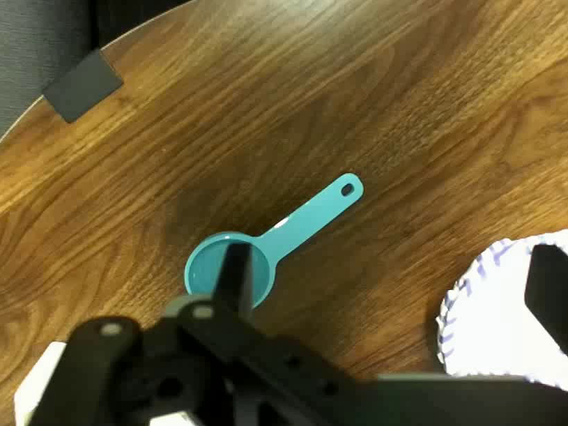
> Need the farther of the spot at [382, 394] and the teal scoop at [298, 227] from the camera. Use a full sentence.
In this photo, of the spot at [382, 394] and the teal scoop at [298, 227], the more distant one is the teal scoop at [298, 227].
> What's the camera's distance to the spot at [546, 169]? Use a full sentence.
The estimated depth of the spot at [546, 169] from the camera is 0.373 m.
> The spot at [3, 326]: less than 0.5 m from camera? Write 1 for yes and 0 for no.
1
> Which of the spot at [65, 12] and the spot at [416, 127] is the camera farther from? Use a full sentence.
Of the spot at [65, 12] and the spot at [416, 127], the more distant from the viewpoint is the spot at [65, 12].
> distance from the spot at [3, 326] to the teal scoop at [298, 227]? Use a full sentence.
The direct distance between the spot at [3, 326] and the teal scoop at [298, 227] works out to 0.254 m.
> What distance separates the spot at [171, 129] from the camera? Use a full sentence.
Along the camera's viewing axis, the spot at [171, 129] is 0.359 m out.
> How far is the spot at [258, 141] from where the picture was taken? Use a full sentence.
From where the picture was taken, the spot at [258, 141] is about 0.363 m away.
